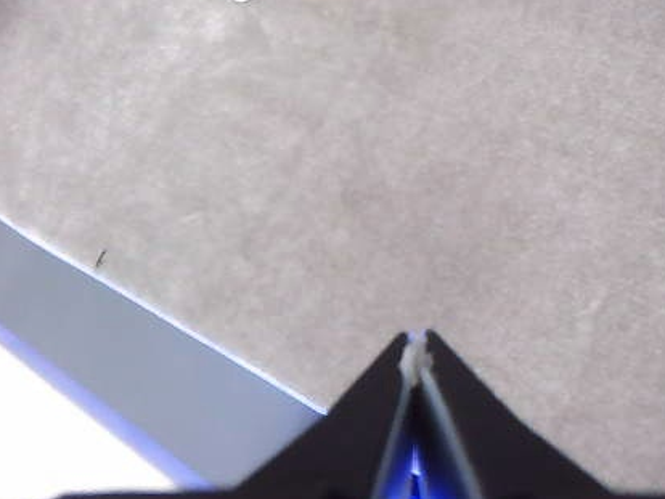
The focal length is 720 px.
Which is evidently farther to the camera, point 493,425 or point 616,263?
point 616,263

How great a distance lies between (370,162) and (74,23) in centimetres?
21.0

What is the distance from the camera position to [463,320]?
0.26m

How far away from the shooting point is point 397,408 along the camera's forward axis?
10.2 centimetres

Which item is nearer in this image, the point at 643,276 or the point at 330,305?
the point at 643,276

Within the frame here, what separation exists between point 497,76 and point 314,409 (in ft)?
0.50

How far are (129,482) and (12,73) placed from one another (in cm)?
24.1

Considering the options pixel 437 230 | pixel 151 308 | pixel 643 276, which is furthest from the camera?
pixel 151 308

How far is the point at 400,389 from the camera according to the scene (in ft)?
0.35

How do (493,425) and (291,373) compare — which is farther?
(291,373)

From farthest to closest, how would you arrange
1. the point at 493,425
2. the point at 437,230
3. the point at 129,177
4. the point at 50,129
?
the point at 50,129 → the point at 129,177 → the point at 437,230 → the point at 493,425

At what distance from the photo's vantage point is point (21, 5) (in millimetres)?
437

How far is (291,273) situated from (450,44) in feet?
0.38

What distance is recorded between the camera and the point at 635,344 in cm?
23.3

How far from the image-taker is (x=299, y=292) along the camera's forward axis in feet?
0.98

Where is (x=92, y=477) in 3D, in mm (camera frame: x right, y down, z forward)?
(-100, 96, 328)

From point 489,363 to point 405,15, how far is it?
15.5 centimetres

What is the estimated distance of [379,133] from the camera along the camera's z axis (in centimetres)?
30.1

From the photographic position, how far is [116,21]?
395 millimetres

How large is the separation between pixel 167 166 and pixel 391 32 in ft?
0.40

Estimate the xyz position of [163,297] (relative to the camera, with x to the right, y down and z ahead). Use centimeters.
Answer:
(-7.4, 2.1, 33.1)

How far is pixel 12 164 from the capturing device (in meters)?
0.40

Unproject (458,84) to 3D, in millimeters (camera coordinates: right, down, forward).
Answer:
(51, -68, 290)
